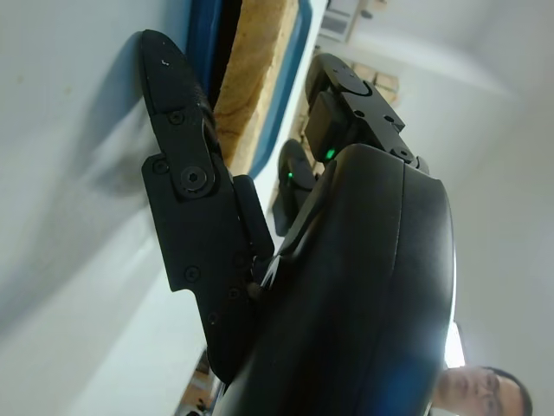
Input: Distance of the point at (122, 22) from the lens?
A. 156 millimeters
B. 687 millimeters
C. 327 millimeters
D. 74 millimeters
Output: D. 74 millimeters
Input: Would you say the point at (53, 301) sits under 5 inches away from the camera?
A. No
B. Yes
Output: B. Yes
